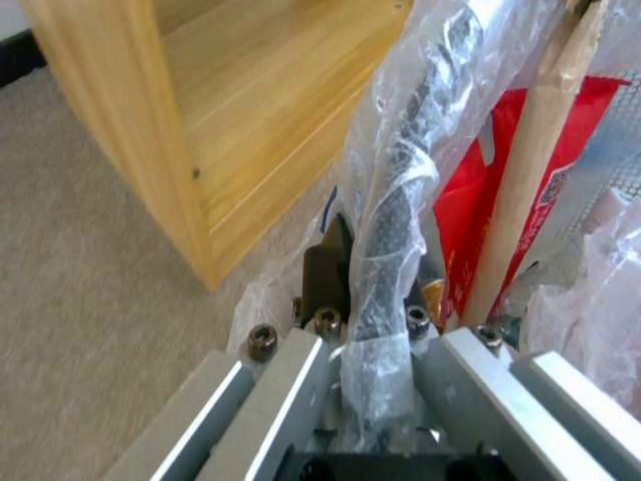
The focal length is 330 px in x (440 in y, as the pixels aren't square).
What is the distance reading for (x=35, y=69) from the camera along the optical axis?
0.599 m

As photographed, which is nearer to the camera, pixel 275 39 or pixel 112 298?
pixel 112 298

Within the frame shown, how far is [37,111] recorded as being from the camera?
0.562 metres

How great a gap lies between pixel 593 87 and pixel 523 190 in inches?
1.78

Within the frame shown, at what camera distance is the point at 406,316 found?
0.107 meters

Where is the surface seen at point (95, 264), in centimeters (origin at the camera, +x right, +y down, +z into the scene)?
(-31.0, 2.6, 44.5)

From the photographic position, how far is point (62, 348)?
395mm

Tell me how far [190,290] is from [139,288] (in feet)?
0.220

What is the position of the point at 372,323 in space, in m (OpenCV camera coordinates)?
(0.017, 0.020, 0.103)

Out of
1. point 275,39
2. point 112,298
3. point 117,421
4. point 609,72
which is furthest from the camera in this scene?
point 275,39

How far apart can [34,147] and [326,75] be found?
0.487 m

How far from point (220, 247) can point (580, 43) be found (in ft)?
1.220

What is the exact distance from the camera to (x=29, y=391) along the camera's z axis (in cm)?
37.1

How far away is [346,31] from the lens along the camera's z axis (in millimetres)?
579

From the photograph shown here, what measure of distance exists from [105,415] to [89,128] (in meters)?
0.353

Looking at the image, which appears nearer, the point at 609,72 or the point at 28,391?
the point at 609,72

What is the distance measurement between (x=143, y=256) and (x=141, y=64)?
0.258 meters

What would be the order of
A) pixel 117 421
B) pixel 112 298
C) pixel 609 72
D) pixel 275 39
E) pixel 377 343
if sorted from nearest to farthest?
pixel 377 343 → pixel 609 72 → pixel 117 421 → pixel 112 298 → pixel 275 39

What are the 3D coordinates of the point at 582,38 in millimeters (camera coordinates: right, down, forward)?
(96, -55, 118)

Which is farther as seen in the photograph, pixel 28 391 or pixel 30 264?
pixel 30 264

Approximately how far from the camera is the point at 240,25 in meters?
0.558

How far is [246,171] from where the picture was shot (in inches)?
16.66

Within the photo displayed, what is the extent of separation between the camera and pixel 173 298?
0.435 meters
